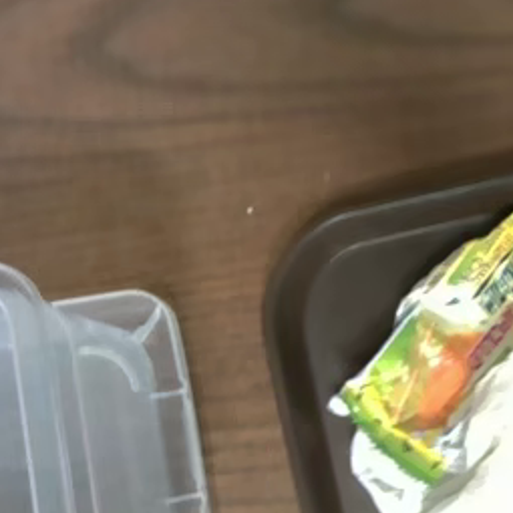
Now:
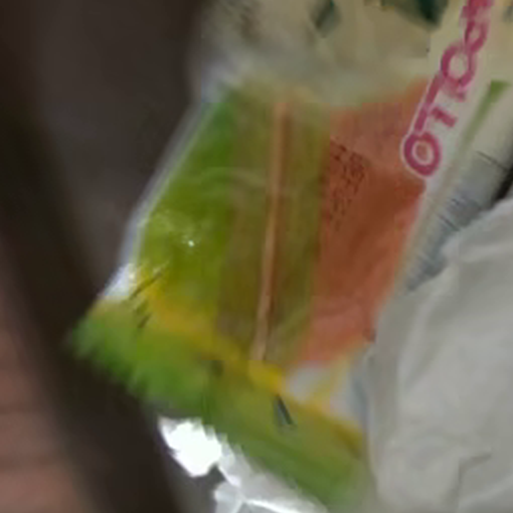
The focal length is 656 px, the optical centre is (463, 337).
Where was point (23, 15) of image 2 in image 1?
[305, 289]
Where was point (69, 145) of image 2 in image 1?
[314, 342]
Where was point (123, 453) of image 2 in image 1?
[316, 494]
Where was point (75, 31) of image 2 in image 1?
[325, 295]
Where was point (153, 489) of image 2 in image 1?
out of view
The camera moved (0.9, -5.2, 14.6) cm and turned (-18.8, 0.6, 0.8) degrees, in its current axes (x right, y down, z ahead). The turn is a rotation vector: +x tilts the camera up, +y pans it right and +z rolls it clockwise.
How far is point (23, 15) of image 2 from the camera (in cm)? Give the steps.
Match in image 1: (305, 289)
Lens distortion: too large to triangulate
Depth ~ 12.3 cm
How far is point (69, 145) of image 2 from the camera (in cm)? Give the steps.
Match in image 1: (314, 342)
Lens distortion: small
Corrected for the turn = (314, 342) rotated by (18.8, -0.6, -0.8) degrees = (297, 121)
Parallax in x = 297 - 69 = 228 px
Pixels from centre = 297 - 463 = -166 px
Depth = (focal length * move right - pixels from centre * move ahead) / parallax = (656 * 0.9 - (-166) * 14.6) / 228 = (590.4 - (-2423.6)) / 228 = 3014 / 228 = 13.2 cm
